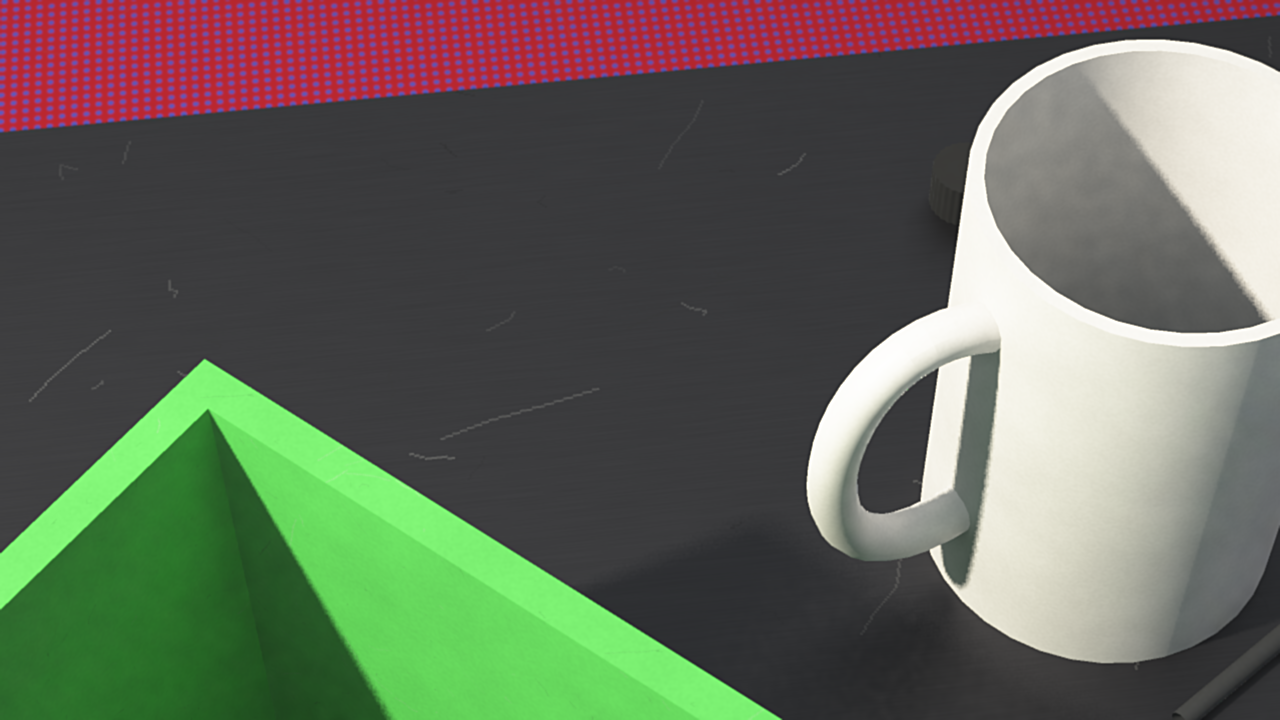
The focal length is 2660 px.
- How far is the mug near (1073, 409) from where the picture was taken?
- 50.4 cm
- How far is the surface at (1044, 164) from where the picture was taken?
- 54.5 cm
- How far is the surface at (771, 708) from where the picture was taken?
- 56.1 cm
